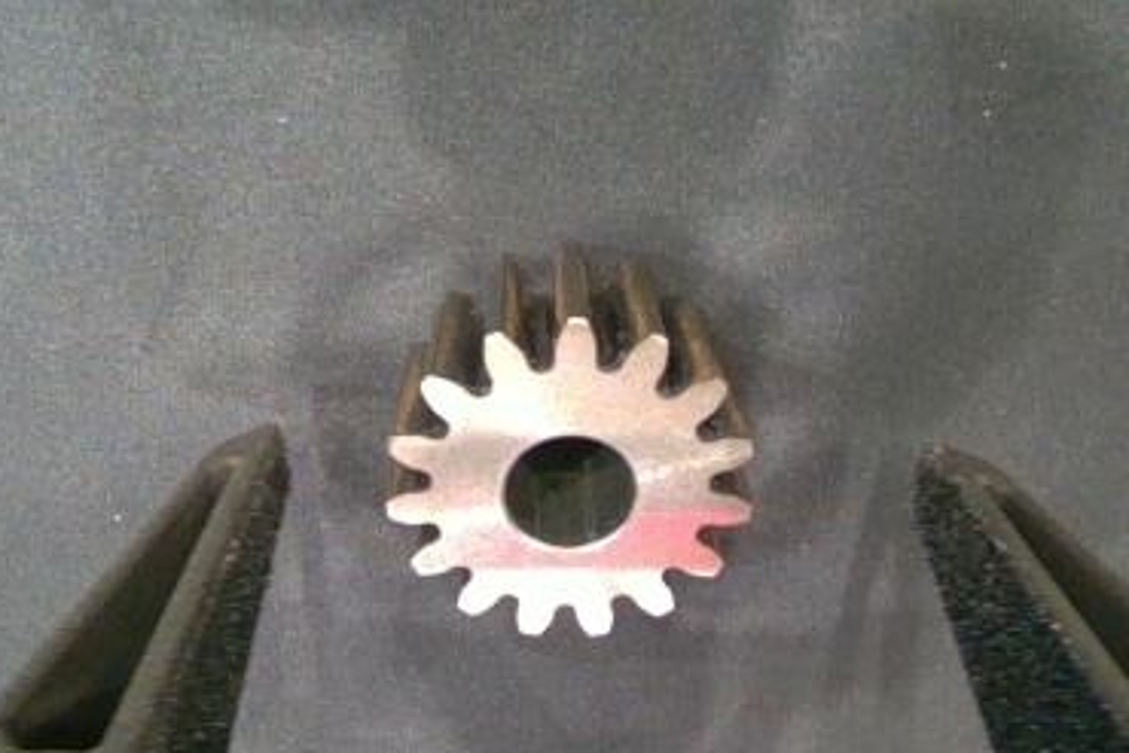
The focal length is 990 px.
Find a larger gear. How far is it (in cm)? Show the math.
Position in the image: (529, 400)
Endpoints: (398, 435), (752, 450)
Apparent span = sqrt((752 - 398)**2 + (450 - 435)**2) = 354 px
Actual span ~ 4.1 cm
Depth = focal length * actual span / apparent span = 990 * 4.1 / 354 = 11.5 cm
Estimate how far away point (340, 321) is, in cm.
12.9
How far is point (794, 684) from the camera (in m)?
0.16
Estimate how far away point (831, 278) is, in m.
0.13
